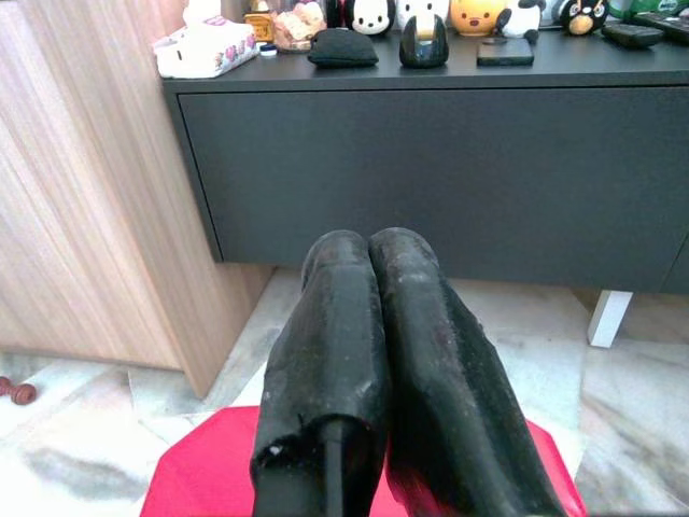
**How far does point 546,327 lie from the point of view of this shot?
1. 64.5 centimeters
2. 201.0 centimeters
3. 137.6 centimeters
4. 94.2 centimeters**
4

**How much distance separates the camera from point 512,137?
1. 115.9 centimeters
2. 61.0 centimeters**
2

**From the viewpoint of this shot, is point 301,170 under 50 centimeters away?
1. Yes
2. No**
2

